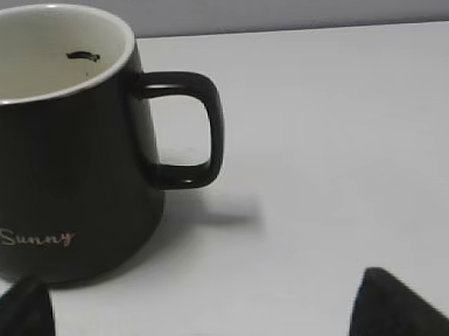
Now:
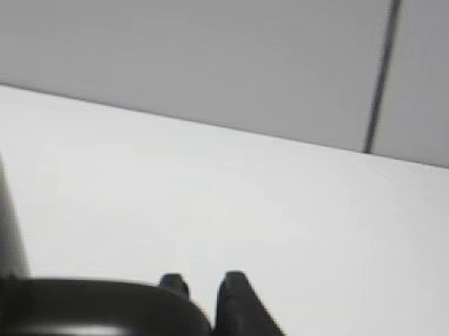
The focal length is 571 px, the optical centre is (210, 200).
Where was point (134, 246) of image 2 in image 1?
out of view
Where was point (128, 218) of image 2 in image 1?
out of view
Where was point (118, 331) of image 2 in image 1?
moved
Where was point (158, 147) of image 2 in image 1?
out of view
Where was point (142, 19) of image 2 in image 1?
out of view
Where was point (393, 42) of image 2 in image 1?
out of view
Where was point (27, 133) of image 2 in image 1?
out of view
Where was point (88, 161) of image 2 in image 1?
out of view
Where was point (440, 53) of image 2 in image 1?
out of view
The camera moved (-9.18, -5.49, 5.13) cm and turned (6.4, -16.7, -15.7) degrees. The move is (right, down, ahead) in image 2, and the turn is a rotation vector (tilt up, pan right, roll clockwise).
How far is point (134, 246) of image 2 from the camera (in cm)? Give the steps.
Match in image 1: out of view, so can't triangulate
Depth ≈ 31.8 cm
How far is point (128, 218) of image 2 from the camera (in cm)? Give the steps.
Match in image 1: out of view, so can't triangulate
Depth ≈ 33.7 cm
